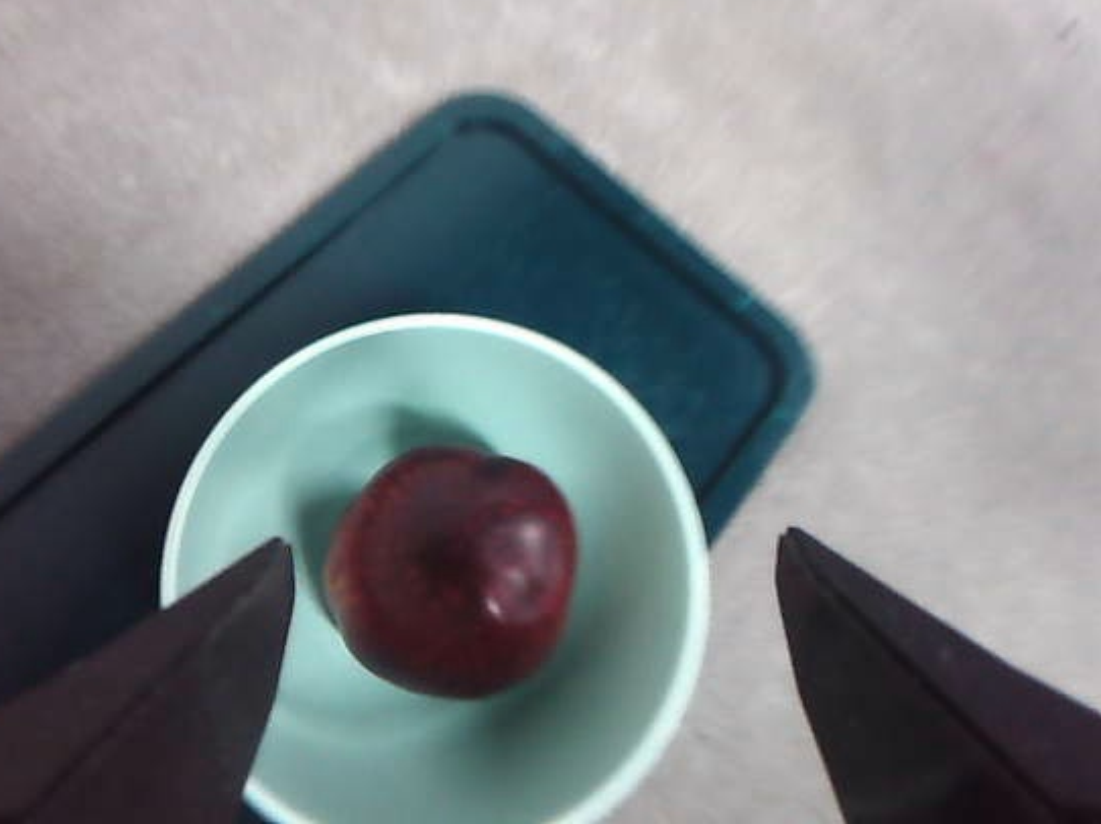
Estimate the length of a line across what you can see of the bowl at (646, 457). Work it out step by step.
Real size ≈ 12.5 cm
Opposite edges: (161, 569), (707, 569)
Size in pixels = 707 - 161 = 546 px
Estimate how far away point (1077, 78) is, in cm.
41.8
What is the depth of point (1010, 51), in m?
0.414
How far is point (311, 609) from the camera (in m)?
0.255
